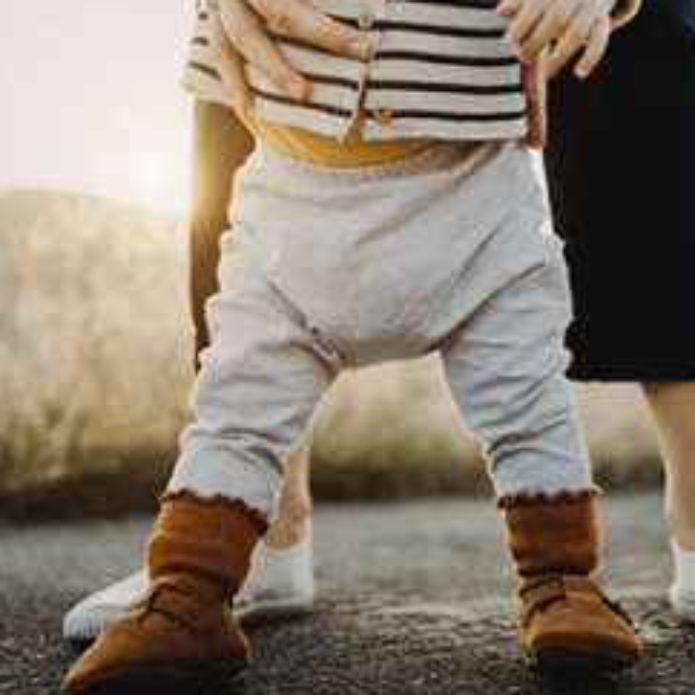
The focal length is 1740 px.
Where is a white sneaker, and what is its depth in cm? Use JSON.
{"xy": [251, 607], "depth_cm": 137.4}
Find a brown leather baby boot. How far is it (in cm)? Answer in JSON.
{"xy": [176, 607], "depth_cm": 110.4}
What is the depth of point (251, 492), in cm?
115.3
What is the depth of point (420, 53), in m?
1.19
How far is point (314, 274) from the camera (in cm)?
118.5
